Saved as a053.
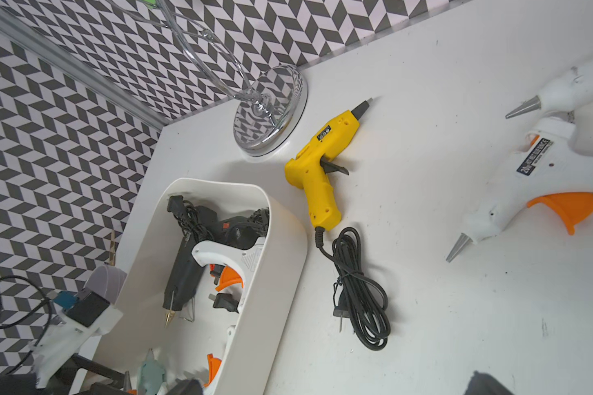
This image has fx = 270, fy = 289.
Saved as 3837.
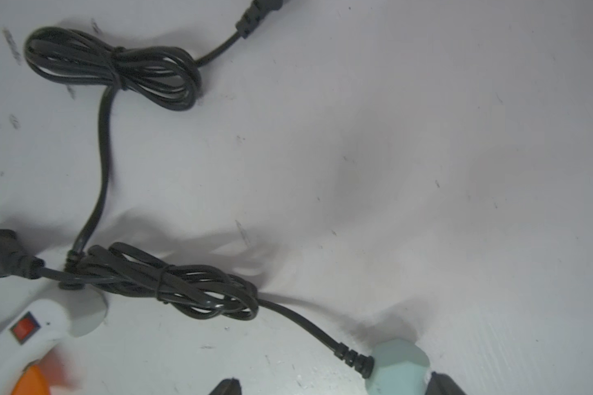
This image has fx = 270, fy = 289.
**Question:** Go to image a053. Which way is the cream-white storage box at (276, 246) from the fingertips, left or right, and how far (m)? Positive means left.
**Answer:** 0.035

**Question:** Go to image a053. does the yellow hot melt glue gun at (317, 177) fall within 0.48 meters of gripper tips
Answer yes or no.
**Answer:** Yes.

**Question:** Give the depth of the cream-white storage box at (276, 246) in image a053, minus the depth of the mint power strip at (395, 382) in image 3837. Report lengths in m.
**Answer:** 0.132

